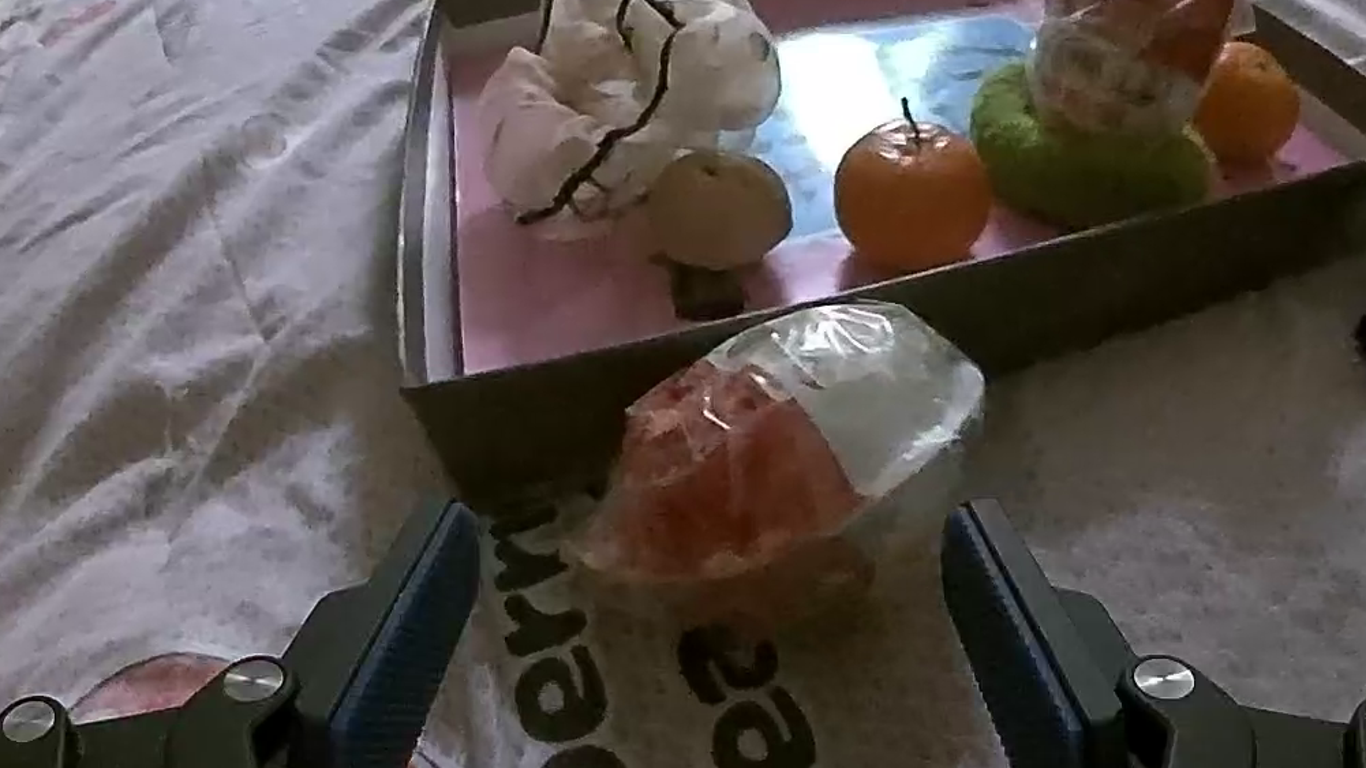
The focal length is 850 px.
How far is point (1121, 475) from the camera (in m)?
0.157
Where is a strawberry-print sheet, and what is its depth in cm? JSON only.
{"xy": [67, 423], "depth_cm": 18.4}
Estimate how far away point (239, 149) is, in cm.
27.9
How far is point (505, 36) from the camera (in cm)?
32.6
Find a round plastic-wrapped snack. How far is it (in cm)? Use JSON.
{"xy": [796, 460], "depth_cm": 12.0}
